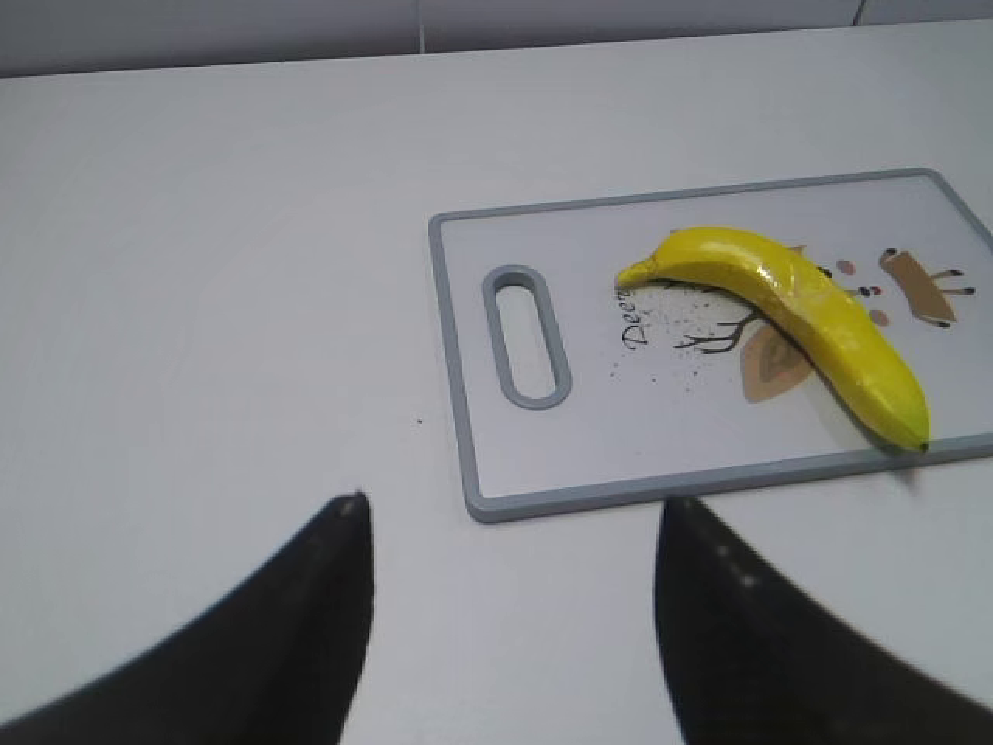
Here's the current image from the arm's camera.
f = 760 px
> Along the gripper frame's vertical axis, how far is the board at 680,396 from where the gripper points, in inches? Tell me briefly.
Go 3.8 inches down.
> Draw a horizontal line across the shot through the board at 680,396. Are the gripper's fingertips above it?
No.
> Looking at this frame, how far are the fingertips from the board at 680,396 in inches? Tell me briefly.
12.2 inches, roughly.
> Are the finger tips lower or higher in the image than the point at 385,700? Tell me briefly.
The finger tips are higher in the image.
